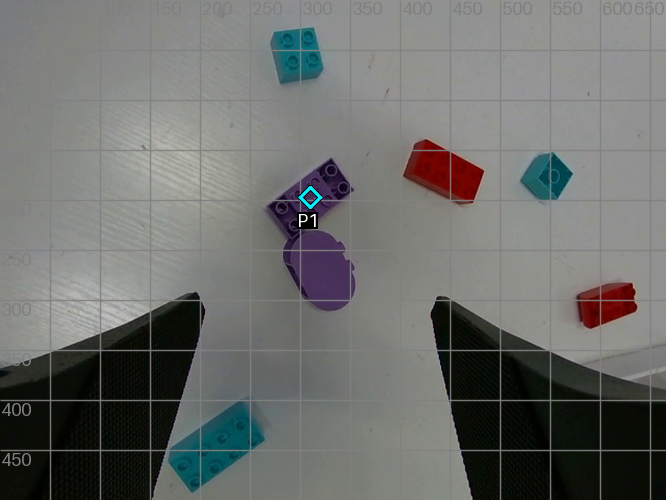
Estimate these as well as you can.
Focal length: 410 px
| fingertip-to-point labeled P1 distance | 7 inches. |
